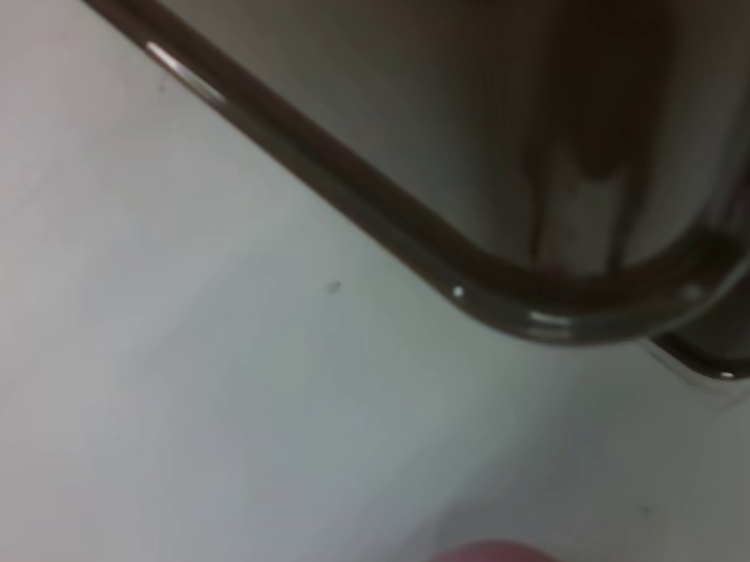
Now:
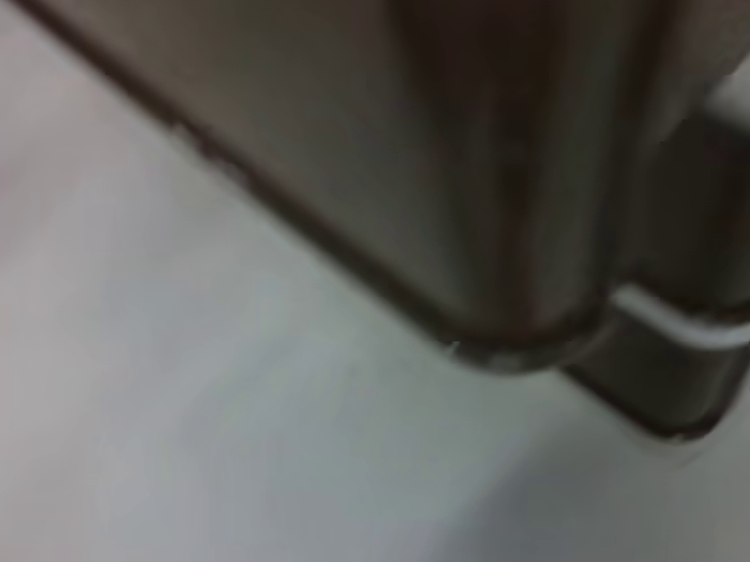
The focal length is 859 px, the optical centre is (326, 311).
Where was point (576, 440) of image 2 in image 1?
[605, 373]
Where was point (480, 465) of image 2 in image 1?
[490, 401]
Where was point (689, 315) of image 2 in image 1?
out of view
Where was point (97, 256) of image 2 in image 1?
[46, 149]
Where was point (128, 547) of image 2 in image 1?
[83, 488]
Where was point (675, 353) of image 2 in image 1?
[749, 276]
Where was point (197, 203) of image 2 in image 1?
[162, 86]
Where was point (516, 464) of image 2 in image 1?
[533, 400]
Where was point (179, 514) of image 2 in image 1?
[141, 451]
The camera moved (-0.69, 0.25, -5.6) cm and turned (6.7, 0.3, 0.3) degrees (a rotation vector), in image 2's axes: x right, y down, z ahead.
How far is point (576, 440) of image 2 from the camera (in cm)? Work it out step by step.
In image 1: (605, 373)
Lens distortion: small
Corrected for the turn = (605, 373) rotated by (-6.7, -0.3, -0.3) degrees = (605, 474)
Shift in y = 474 - 440 = 34 px
Pixels from centre = 474 - 311 = 163 px
Depth = (focal length × move down - pixels from centre × move ahead) / shift = (859 × 0.25 - 163 × (-5.6)) / 34 = (214.75 - (-912.8)) / 34 = 1127.55 / 34 = 33.2 cm
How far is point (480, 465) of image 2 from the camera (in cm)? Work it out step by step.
In image 1: (490, 401)
Lens distortion: small
Corrected for the turn = (490, 401) rotated by (-6.7, -0.3, -0.3) degrees = (489, 503)
Shift in y = 503 - 465 = 38 px
Pixels from centre = 503 - 311 = 192 px
Depth = (focal length × move down - pixels from centre × move ahead) / shift = (859 × 0.25 - 192 × (-5.6)) / 38 = (214.75 - (-1075.2)) / 38 = 1289.95 / 38 = 33.9 cm
